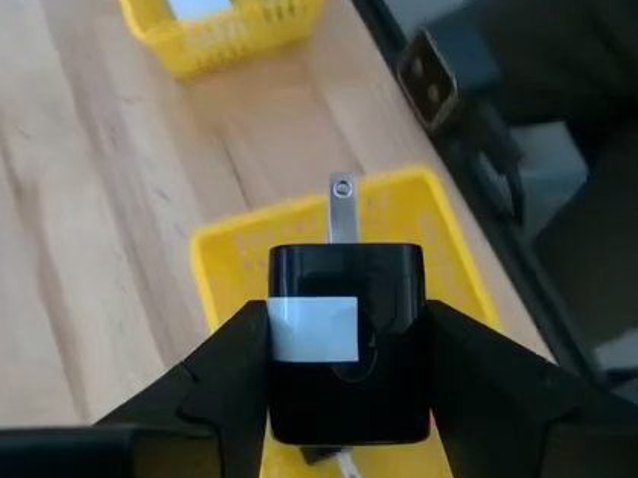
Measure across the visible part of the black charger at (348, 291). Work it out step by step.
Real span ≈ 5.7 cm
Endpoints: (348, 175), (348, 445)
Span in pixels = 445 - 175 = 270 px
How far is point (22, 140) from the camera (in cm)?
28.6
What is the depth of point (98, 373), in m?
0.250
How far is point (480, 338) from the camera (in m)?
0.083
